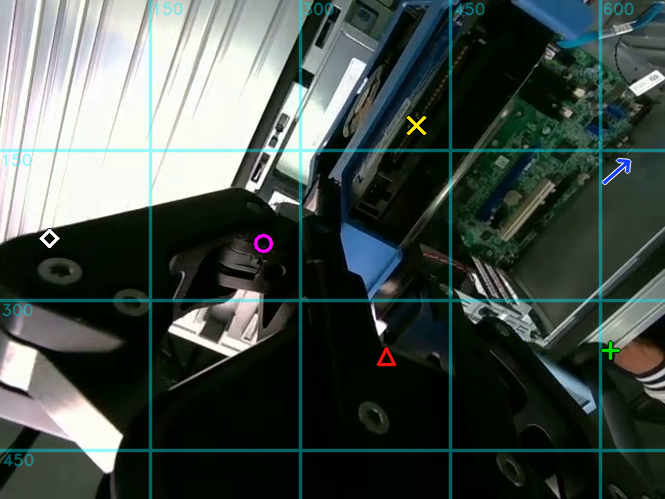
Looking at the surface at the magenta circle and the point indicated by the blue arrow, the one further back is the point indicated by the blue arrow.
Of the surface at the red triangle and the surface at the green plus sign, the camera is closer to the surface at the red triangle.
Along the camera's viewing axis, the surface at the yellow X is 13 centimeters out.
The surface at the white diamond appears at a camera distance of 7 centimeters.
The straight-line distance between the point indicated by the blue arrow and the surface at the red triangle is 48 centimeters.
